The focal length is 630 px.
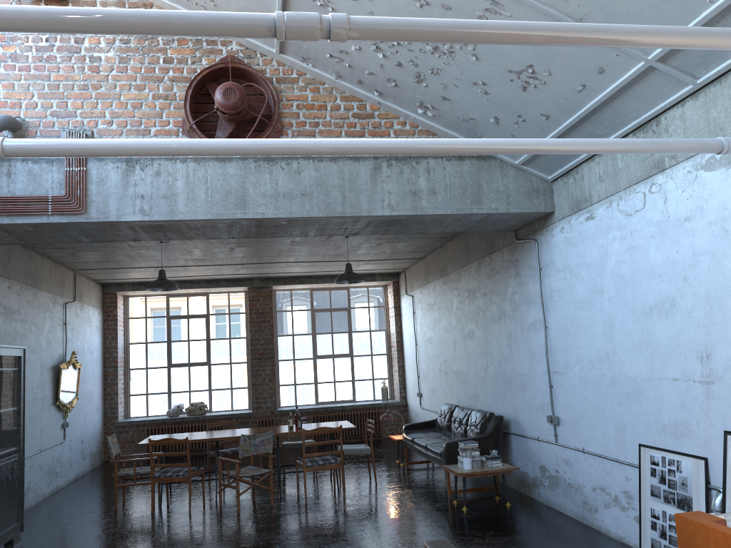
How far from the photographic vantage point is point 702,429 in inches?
194

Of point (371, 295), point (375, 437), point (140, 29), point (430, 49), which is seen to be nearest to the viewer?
point (140, 29)

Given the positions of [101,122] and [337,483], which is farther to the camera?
[337,483]

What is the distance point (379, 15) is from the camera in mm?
5538

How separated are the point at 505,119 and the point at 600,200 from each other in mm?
1243

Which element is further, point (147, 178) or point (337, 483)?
point (337, 483)

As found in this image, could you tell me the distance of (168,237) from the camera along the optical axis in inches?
291

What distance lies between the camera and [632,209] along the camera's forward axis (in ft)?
18.8

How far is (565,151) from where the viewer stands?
381 cm

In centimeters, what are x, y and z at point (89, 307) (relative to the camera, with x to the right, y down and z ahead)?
(-570, 69, 1308)

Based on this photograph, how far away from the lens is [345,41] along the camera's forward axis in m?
2.33

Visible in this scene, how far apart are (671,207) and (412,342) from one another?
9.33m

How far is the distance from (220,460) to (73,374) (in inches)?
172

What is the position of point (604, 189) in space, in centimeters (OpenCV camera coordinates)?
(233, -83, 618)

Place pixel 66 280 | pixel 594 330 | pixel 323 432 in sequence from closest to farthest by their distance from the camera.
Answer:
pixel 594 330 < pixel 323 432 < pixel 66 280

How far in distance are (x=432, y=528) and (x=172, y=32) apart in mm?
6148

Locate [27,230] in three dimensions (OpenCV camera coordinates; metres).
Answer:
(-3.53, -0.45, 6.61)

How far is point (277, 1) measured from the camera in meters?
5.91

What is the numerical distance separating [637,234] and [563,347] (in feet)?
6.23

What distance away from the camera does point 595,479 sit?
6544 mm

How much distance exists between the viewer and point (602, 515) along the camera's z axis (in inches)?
253

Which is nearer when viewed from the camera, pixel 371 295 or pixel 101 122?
pixel 101 122

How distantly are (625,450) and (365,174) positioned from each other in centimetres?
381
